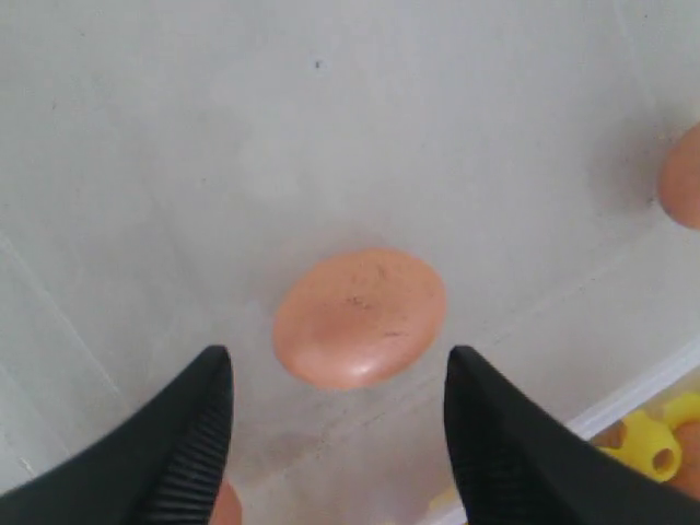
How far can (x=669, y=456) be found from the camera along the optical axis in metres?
0.18

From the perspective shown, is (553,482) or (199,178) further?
(199,178)

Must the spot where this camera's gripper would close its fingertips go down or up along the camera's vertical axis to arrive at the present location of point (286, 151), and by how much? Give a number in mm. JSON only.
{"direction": "up", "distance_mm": 62}

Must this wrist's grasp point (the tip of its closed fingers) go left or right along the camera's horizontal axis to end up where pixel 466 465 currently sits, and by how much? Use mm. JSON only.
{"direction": "right", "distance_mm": 24}

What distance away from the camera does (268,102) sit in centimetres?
18.2

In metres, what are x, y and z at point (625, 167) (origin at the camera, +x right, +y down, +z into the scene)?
(0.111, -0.029, 0.218)

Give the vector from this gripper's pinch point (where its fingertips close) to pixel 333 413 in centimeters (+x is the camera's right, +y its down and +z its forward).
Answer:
(-0.5, 3.3, 8.3)

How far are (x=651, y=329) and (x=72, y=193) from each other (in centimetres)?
23.0

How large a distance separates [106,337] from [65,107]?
74 millimetres

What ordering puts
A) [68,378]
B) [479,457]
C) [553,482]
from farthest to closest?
[68,378], [479,457], [553,482]

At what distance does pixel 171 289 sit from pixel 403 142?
0.314ft

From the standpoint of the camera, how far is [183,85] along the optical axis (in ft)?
0.57

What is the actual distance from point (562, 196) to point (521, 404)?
5.45 inches

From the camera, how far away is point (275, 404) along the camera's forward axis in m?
0.20

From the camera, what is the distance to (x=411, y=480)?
214 millimetres

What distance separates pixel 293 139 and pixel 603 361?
0.16m

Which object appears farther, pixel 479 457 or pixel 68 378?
pixel 68 378

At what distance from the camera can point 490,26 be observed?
19.6 centimetres

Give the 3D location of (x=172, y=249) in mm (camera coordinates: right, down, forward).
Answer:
(-59, 3, 181)

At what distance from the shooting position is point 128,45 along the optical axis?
0.17 meters

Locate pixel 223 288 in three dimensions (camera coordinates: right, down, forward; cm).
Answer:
(-4.3, 1.7, 18.7)

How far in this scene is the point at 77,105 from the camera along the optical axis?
0.17 m

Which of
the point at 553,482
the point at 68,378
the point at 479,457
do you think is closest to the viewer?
the point at 553,482

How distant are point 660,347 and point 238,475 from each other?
0.18 meters

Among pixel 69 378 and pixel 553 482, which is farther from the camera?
pixel 69 378

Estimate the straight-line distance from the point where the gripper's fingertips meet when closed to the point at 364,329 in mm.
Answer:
38

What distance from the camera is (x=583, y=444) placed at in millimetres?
79
